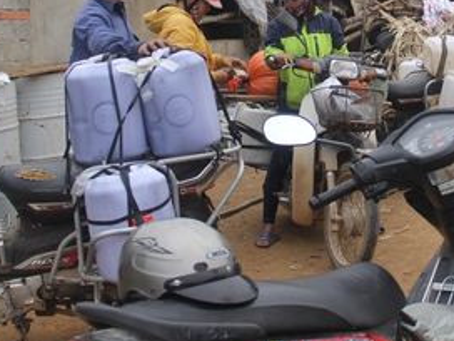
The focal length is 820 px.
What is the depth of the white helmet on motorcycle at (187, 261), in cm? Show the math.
Opposite edges: (117, 280), (257, 289)
Real span ~ 37.0 cm
Span in pixels = sqrt((257 - 117)**2 + (289 - 280)**2) = 140 px
Depth = focal length * real span / span in pixels = 820 * 37.0 / 140 = 216.7 cm
